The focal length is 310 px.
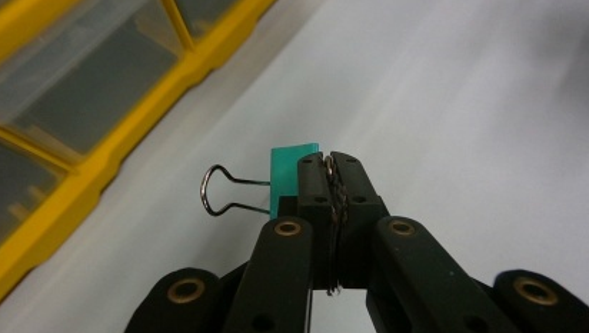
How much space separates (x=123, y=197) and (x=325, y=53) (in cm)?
19.9

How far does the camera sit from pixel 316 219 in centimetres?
8.1

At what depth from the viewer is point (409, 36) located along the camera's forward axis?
10.82 inches

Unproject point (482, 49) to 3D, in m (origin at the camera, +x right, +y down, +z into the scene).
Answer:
(0.165, -0.103, 0.269)

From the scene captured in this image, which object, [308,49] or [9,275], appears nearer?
[9,275]

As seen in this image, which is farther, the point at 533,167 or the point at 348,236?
the point at 533,167

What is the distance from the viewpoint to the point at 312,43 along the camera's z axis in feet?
0.897

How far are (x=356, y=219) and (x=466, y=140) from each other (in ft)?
0.659

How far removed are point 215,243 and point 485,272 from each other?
0.185 metres

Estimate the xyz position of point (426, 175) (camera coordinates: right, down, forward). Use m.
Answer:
(0.099, 0.006, 0.230)

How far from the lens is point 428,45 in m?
0.271

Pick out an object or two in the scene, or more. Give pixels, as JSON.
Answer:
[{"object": "teal binder clip", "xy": [292, 172]}]

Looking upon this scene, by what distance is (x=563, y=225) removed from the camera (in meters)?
0.217

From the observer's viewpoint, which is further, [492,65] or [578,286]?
[492,65]

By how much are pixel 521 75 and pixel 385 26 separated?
122mm

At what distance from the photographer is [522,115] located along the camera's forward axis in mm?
247

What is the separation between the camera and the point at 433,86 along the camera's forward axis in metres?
0.257

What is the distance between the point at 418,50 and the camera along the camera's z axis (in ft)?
0.884
